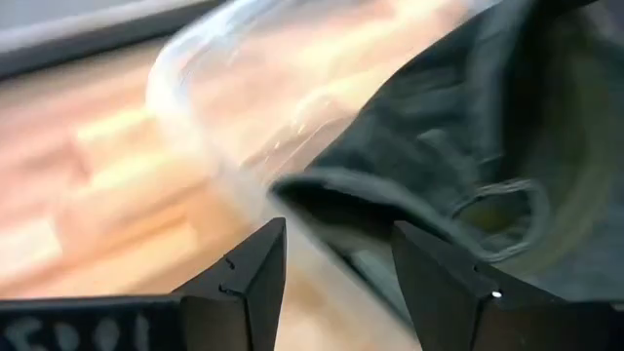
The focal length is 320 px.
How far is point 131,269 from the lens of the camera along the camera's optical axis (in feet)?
0.795

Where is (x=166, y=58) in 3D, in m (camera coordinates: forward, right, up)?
(0.298, -0.141, 0.115)

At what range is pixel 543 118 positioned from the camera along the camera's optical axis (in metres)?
0.176

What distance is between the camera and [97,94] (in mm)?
274

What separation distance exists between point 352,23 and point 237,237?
0.886 ft

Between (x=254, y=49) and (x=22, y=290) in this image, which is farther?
(x=254, y=49)

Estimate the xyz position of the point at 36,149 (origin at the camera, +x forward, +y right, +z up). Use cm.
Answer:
(25.1, -22.4, 2.3)

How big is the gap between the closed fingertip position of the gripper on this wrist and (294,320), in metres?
0.180

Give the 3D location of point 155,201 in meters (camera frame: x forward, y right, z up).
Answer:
(0.260, -0.132, -0.019)

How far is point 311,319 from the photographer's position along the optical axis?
262 mm

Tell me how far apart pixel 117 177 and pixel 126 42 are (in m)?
0.131

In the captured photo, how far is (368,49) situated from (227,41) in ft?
0.505

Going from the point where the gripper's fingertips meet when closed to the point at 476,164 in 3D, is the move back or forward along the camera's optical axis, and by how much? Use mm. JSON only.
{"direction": "forward", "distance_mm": 55}

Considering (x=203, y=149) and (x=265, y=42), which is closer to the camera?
(x=203, y=149)

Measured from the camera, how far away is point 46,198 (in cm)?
24.3

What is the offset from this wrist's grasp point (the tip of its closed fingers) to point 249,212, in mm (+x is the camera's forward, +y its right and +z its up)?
(166, -67, -10)

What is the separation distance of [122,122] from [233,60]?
11.8 cm

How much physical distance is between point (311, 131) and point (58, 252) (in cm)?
22.9

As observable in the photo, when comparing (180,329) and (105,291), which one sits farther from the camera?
(105,291)

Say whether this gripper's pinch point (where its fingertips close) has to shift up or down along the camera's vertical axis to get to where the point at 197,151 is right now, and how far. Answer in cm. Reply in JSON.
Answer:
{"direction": "up", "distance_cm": 4.3}

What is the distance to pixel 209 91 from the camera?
299 millimetres

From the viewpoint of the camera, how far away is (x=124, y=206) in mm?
254

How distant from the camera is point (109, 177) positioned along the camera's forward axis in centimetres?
25.8

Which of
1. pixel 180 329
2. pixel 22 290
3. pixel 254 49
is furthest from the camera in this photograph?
pixel 254 49

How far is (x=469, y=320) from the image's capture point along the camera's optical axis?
0.210ft

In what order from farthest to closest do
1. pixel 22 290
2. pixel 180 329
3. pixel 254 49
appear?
1. pixel 254 49
2. pixel 22 290
3. pixel 180 329

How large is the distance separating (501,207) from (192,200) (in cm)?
22.7
